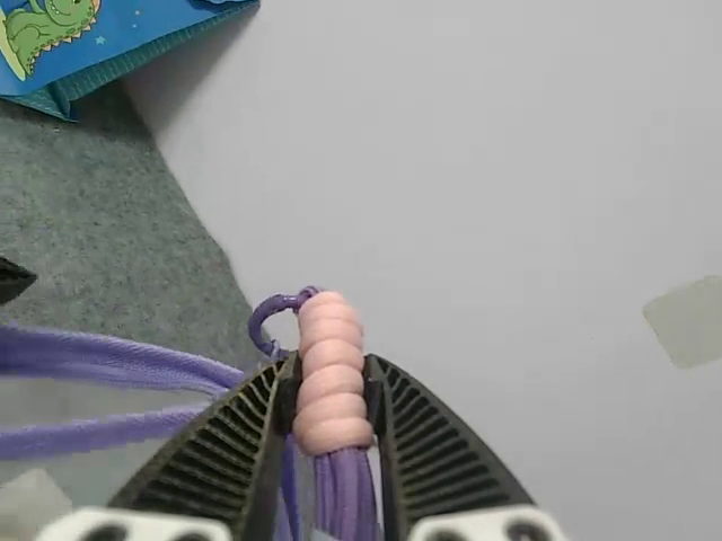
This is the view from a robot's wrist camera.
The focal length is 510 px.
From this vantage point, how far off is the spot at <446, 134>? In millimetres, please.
459 millimetres.
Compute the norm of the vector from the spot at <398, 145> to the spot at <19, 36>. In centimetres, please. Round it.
38 centimetres.
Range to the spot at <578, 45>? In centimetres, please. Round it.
41 centimetres.
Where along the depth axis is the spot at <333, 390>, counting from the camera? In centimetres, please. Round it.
12 centimetres.
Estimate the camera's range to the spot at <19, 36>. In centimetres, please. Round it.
49 centimetres.
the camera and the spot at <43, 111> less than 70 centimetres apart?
Yes.
